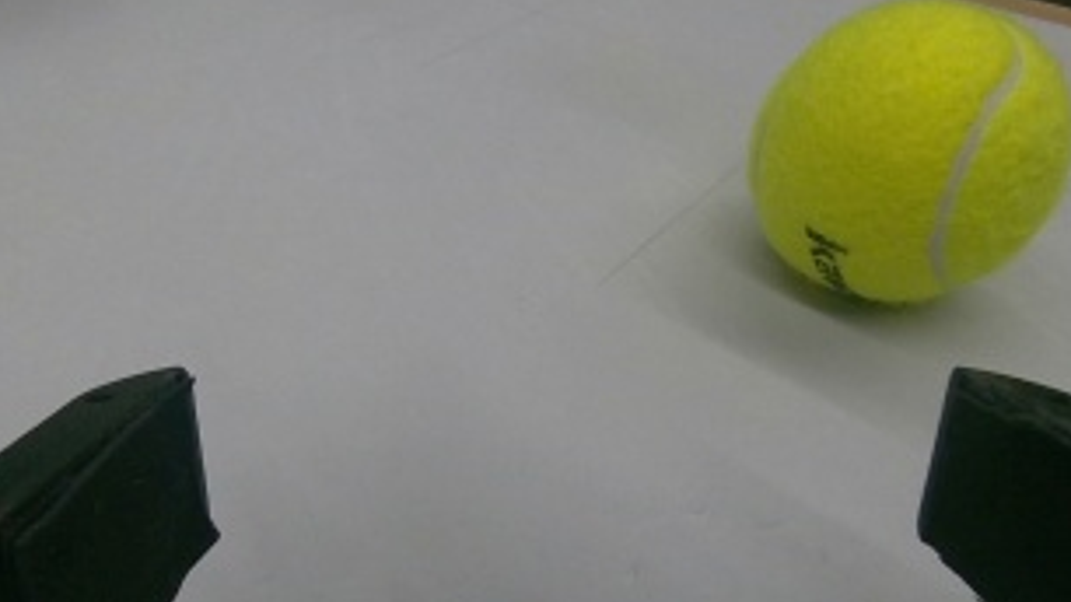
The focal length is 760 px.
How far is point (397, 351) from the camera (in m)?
0.171
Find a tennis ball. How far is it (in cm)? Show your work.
Position in the image: (915, 131)
Opposite edges: (809, 48), (1014, 253)
Span in the image = √((1014 − 809)² + (253 − 48)²) = 290 px
Real span ≈ 6.1 cm
Distance from the camera = focal length × real span / span in the image = 760 × 6.1 / 290 = 16.0 cm
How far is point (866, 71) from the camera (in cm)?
15.1
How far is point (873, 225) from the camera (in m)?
0.156
